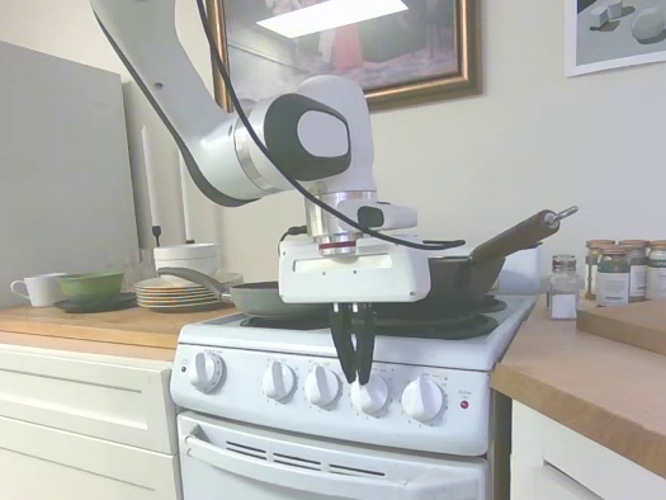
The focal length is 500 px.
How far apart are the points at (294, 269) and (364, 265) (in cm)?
10.6
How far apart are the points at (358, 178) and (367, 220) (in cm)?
5.3
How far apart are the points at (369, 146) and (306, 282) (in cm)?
17.7
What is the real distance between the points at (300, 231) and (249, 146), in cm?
16.3
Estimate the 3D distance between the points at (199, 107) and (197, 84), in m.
0.023
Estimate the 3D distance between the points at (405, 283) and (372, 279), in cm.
4.2
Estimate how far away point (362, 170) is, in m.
0.562
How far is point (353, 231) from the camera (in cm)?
54.9
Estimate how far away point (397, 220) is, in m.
0.528
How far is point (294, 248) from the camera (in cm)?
62.3
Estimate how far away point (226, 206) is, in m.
0.588
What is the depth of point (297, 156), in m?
0.480
